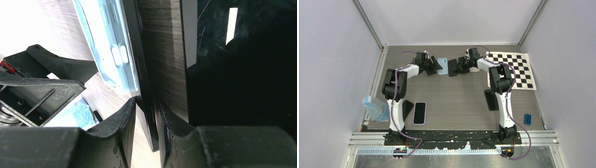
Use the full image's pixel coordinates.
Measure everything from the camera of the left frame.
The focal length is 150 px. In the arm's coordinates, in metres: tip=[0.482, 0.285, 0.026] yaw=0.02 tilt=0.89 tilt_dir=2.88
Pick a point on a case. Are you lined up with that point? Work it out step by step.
Case: pixel (112, 52)
Spot straight below the gripper: (146, 101)
Offset right in the picture ≈ -0.050 m
Offset up in the picture ≈ 0.035 m
Picture right, in the arm's axes = (cos(yaw), sin(yaw)) = (cos(0.02), sin(0.02)) = (1.000, 0.020)
Picture up, in the arm's axes = (-sin(yaw), cos(yaw)) = (-0.020, 1.000)
Move = offset right × picture right + offset up × picture up = -0.050 × (1.000, 0.020) + 0.035 × (-0.020, 1.000) = (-0.051, 0.034) m
Target = tip + move = (0.482, 0.285) + (-0.051, 0.034) = (0.431, 0.319) m
Length of the move = √((-0.051)² + 0.034²) = 0.061 m
Lined up (within 0.02 m)? 0.061 ≥ 0.02, so no
